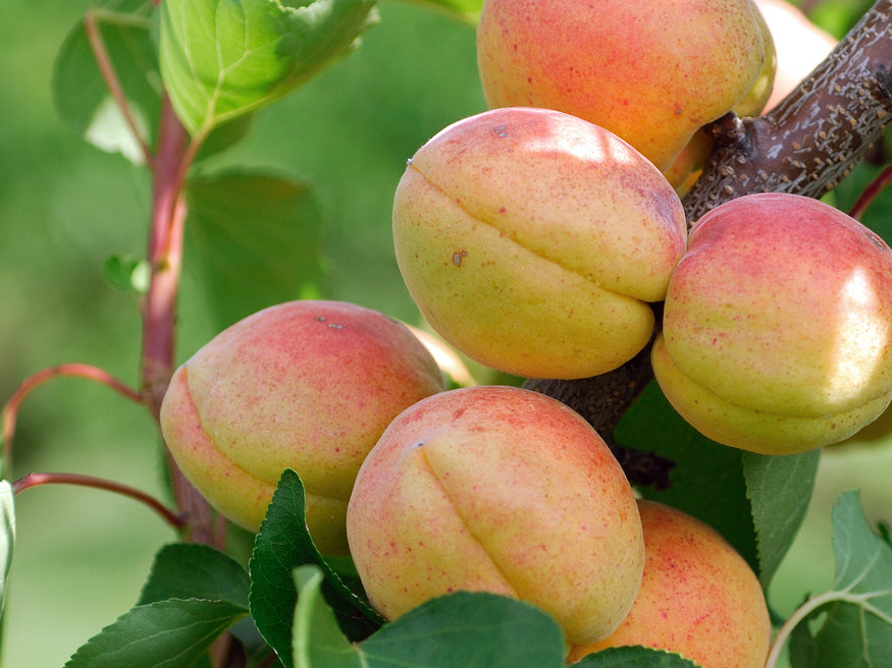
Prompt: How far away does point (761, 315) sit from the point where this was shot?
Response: About 253 millimetres.

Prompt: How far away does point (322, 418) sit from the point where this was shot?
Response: About 272 millimetres.

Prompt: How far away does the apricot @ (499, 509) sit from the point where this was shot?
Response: About 242 millimetres.

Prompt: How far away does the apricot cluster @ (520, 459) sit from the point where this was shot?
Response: About 246 millimetres.

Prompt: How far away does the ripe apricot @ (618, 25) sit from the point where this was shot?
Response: About 281 millimetres.

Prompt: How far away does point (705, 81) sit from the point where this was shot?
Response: About 285 millimetres.

